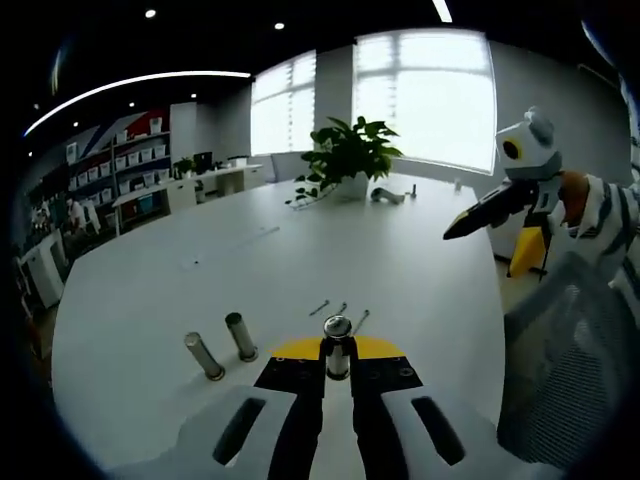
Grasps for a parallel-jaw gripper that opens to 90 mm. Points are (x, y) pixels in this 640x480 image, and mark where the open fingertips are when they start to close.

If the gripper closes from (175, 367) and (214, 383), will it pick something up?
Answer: No

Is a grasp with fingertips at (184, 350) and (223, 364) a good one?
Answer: Yes

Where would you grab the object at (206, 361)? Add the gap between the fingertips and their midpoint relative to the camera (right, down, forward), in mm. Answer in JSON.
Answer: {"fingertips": [[188, 365], [217, 347]], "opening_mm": 42, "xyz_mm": [-138, 117, 170]}

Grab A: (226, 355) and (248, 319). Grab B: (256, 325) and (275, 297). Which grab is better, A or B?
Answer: A

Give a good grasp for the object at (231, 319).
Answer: [[225, 343], [257, 331]]

